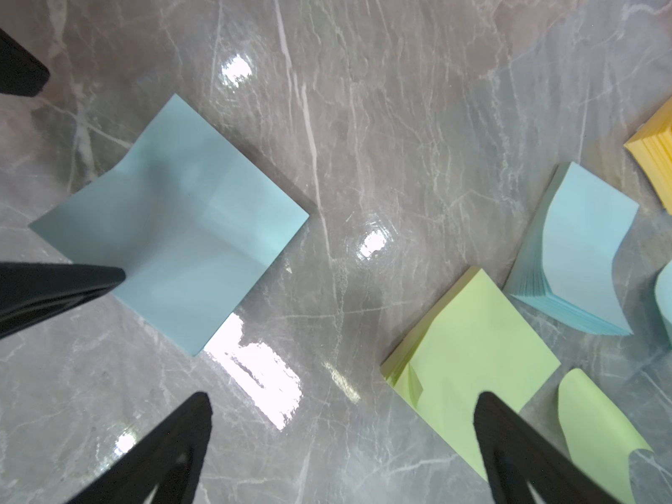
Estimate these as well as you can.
<question>From where this photo was taken, how far away is point 198,226 (centimetres)? Digits only.</question>
<answer>13.0</answer>
<question>Checking: how far is point 443,426 from my camera right now (centimetres)? Digits only.</question>
<answer>14.6</answer>
<question>What's the camera's distance to point 338,129 (centimetres)? Digits only.</question>
<answer>14.4</answer>
<question>Is point 520,409 more distant from the camera than 8 centimeters?</question>
<answer>Yes</answer>
<question>Which is more close to camera, point 542,323 or point 210,131?</question>
<answer>point 210,131</answer>
<question>So how far away from us is point 653,486 in this picture (centimetres)? Digits only.</question>
<answer>19.1</answer>
